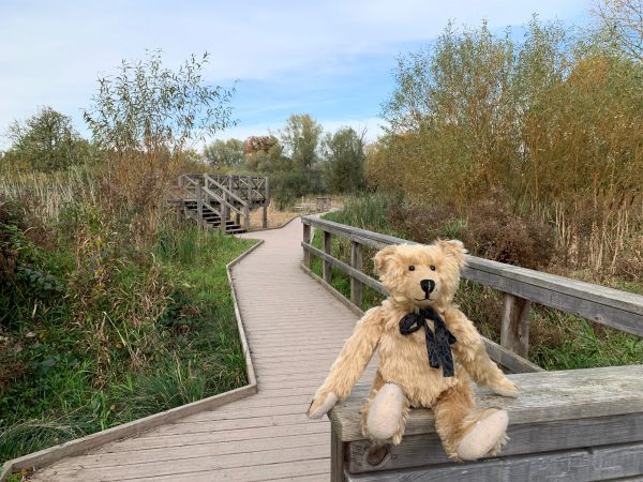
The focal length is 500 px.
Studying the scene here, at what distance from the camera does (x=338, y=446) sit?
158 cm

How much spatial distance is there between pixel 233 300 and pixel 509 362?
4.18 m

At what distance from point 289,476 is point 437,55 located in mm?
11756

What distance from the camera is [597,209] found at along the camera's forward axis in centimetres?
752

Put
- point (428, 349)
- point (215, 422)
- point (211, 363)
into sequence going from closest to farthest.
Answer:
point (428, 349), point (215, 422), point (211, 363)

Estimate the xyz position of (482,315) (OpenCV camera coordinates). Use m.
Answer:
(1.54, 0.71, 4.82)

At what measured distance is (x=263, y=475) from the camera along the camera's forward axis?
2.66 metres

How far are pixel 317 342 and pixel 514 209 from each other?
18.7 ft

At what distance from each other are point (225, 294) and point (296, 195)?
25258 mm

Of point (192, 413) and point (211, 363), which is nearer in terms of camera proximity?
point (192, 413)

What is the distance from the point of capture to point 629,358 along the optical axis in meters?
3.82

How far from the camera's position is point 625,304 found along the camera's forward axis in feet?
7.35

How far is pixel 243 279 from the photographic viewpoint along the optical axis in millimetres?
8352

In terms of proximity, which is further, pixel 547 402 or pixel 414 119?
pixel 414 119

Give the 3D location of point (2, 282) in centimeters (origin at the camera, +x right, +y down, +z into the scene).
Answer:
(-314, 41, 496)

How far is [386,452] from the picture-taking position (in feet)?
4.94

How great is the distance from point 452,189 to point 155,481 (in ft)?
27.9

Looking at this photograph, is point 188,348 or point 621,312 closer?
point 621,312

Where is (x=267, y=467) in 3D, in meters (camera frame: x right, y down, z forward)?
(-0.29, 1.23, 2.73)

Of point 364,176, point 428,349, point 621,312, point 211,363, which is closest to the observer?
point 428,349

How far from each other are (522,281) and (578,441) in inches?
52.8

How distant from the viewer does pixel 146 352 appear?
15.5 ft

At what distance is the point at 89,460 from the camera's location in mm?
2902
